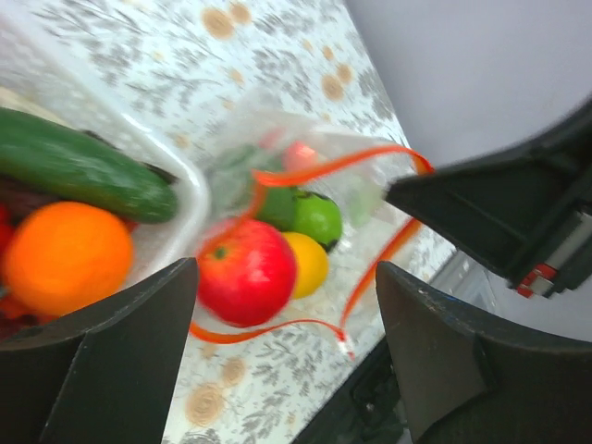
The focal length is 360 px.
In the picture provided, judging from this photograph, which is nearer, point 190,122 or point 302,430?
point 190,122

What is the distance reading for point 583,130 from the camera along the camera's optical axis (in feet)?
0.52

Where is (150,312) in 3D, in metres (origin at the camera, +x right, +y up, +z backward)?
(-0.039, -0.024, -0.102)

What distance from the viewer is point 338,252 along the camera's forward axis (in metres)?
0.49

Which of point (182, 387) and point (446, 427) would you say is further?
point (182, 387)

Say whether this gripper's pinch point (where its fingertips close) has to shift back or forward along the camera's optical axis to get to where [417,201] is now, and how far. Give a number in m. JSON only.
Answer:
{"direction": "forward", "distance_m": 0.066}

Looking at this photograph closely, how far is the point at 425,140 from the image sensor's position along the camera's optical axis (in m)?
0.62

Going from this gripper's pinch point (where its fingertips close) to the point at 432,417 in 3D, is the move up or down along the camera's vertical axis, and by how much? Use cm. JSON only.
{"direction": "down", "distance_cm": 3.1}

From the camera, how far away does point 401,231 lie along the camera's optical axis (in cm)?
23.4

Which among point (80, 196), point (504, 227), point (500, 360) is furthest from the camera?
point (80, 196)

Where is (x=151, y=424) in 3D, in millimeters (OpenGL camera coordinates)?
(-39, -57, -103)

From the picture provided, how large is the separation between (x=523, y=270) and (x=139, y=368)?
17.9 centimetres

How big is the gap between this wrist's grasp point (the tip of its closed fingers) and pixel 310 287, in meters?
0.19

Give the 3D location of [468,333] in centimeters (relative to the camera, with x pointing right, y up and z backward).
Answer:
(3.8, -2.3, -7.5)

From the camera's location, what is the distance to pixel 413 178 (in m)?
0.21

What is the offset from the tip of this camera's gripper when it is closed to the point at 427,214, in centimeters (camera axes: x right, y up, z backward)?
(8.3, 2.5, -6.4)

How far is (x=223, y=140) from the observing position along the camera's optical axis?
0.42 m

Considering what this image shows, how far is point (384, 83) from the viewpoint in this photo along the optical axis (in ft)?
2.04

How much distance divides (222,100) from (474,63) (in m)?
0.37

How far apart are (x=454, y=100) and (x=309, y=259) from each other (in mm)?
404

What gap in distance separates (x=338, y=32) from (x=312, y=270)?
1.342ft

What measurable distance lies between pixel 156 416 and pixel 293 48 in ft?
1.63

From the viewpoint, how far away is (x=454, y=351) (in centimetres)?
8.0

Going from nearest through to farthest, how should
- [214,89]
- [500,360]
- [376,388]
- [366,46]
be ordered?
1. [500,360]
2. [214,89]
3. [376,388]
4. [366,46]

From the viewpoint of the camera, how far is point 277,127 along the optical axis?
463 mm

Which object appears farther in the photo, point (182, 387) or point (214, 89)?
point (214, 89)

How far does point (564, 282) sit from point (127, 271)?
258 millimetres
